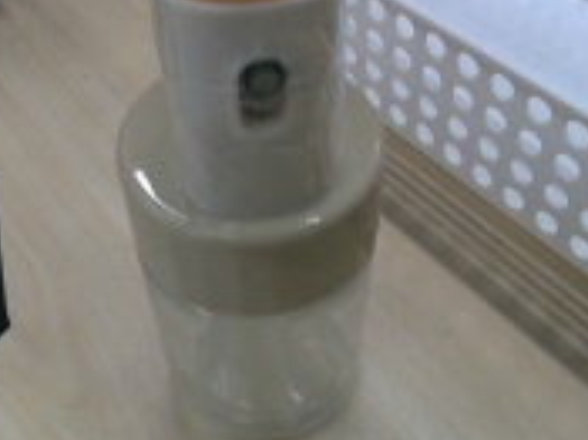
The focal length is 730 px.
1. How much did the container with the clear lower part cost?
Can't tell from a photo
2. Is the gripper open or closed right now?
I can't tell, because the gripper's jaws aren't clearly visible in this photo.
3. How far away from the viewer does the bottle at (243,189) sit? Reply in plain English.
From where the picture was taken, the bottle at (243,189) is about 0.140m away.
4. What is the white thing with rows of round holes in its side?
Looks like a plastic basket
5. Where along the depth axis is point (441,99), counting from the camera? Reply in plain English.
The scene depth at point (441,99) is 0.263m.
